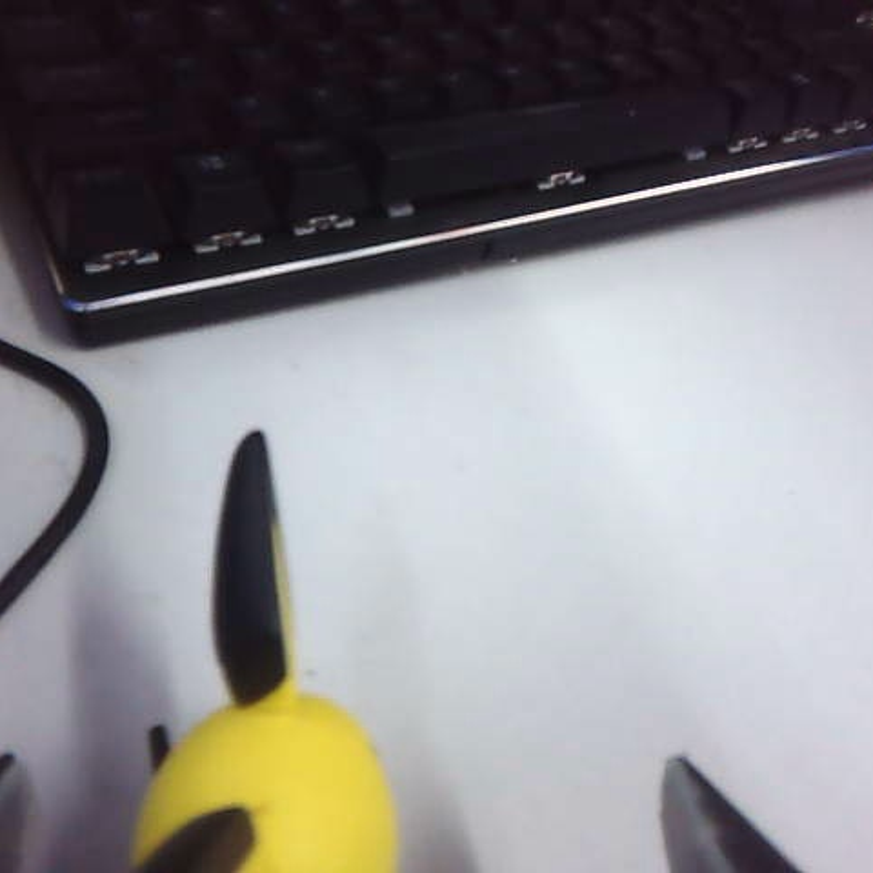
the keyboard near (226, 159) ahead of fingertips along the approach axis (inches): 4.8
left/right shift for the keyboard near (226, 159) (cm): 3.4 to the left
